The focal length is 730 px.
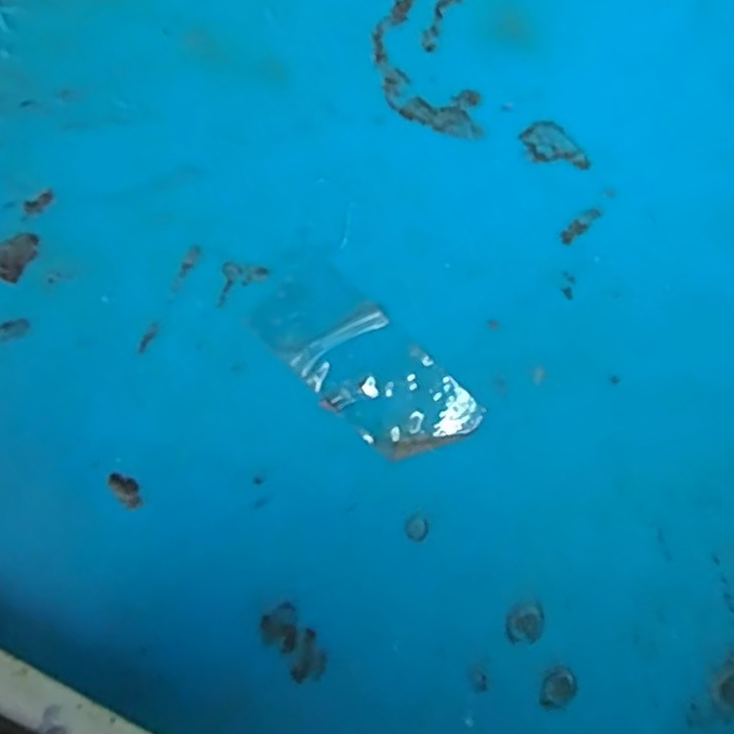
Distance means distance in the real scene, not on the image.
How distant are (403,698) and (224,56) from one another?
0.080m

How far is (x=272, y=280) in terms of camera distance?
0.286 ft

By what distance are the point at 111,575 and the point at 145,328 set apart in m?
0.028

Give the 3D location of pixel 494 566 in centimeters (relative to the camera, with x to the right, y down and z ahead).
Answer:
(1.4, 2.2, 8.0)

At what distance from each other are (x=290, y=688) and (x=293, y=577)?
11 mm

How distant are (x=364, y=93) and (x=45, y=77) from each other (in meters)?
0.040

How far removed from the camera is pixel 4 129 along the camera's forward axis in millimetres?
90

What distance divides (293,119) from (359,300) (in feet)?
0.086

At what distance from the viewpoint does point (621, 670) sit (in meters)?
0.078

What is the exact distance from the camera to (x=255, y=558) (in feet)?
0.262

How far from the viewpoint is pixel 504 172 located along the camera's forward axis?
0.302ft

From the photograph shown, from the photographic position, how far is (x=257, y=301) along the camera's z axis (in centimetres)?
8.6

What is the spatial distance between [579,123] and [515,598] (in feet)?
0.192

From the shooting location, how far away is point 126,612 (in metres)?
0.078

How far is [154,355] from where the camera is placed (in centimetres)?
8.5

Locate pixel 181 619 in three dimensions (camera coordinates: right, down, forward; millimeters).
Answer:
(-20, 27, 78)

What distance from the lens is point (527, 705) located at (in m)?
0.077

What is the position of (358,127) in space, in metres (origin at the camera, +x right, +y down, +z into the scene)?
(-0.001, -0.030, 0.093)
